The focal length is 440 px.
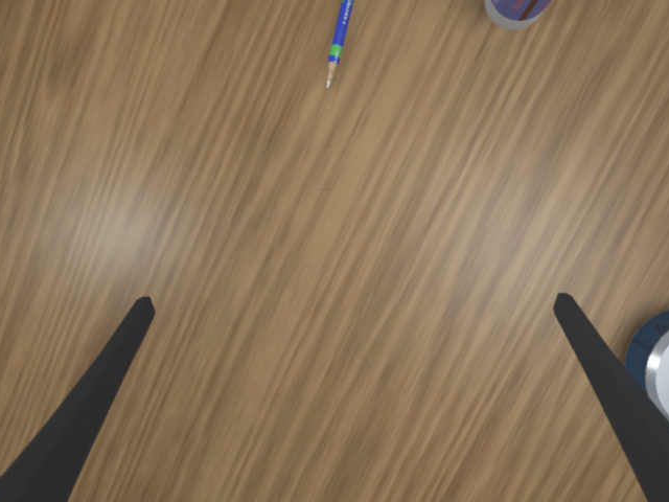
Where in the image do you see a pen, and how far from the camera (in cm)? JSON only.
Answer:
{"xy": [339, 38], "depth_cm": 32.1}

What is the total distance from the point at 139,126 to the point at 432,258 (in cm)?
25.2

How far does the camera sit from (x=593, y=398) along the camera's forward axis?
32.6cm

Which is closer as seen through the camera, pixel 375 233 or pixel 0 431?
pixel 375 233

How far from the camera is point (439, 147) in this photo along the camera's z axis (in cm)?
32.7

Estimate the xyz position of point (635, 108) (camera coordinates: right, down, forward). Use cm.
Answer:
(21.5, -10.2, 30.8)

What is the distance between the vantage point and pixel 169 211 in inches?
14.01

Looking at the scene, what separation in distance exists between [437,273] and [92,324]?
0.934ft

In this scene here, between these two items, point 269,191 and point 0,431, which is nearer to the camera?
point 269,191

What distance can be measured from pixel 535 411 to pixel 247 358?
0.229m

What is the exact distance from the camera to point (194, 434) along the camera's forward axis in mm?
368

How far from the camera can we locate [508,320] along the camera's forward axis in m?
0.330

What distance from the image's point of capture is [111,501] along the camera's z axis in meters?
0.381

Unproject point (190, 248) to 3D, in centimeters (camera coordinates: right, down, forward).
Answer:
(-11.5, -0.2, 35.6)

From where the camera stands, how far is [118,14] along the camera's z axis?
1.144ft

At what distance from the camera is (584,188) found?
1.037ft

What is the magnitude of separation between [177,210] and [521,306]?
10.93 inches
